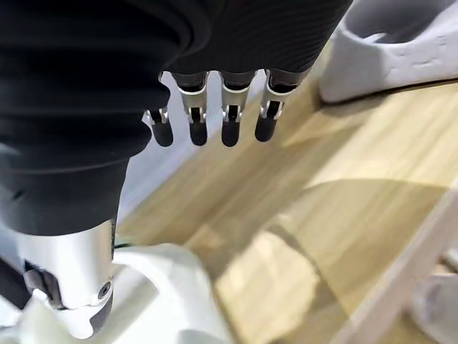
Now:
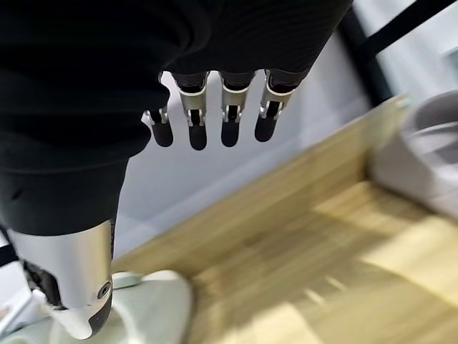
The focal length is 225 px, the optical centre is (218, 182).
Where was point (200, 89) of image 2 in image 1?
on the gripper
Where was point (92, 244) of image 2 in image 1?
on the gripper
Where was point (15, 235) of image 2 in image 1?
on the gripper
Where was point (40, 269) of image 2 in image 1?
on the gripper
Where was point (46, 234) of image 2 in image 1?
on the gripper
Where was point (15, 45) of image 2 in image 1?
on the gripper
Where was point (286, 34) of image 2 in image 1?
on the gripper
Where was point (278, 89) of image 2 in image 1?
on the gripper
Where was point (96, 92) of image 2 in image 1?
on the gripper
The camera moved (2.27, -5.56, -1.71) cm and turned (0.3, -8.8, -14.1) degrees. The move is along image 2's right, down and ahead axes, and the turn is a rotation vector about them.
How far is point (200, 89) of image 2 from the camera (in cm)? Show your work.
Same point in image 1: it moves with the camera, so can't triangulate
Depth by eye ≈ 13.5 cm
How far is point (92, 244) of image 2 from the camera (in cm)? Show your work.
Same point in image 1: it moves with the camera, so can't triangulate
Depth by eye ≈ 7.3 cm
